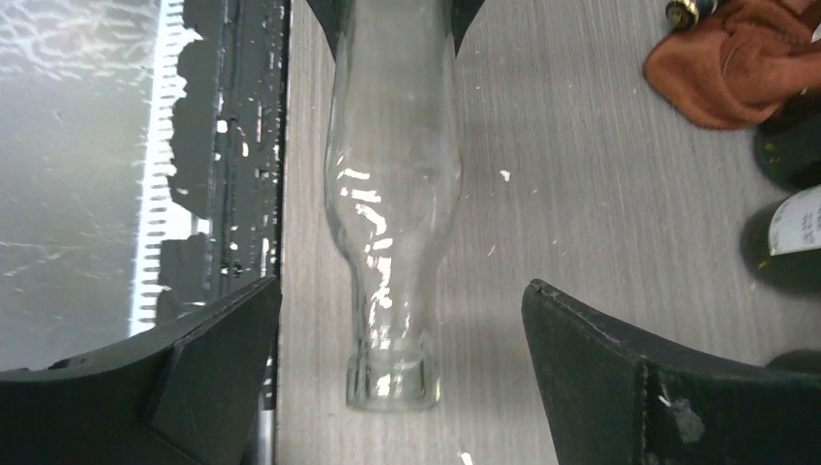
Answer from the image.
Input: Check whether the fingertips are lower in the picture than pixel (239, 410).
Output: no
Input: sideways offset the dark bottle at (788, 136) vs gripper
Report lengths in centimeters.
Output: right: 28.1 centimeters
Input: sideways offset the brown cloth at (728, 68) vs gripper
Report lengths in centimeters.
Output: right: 25.1 centimeters
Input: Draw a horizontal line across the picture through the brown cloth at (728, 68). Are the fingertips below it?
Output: yes
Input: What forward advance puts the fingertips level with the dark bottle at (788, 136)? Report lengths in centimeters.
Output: 16.6 centimeters
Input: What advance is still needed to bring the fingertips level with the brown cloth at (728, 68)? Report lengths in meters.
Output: 0.219 meters
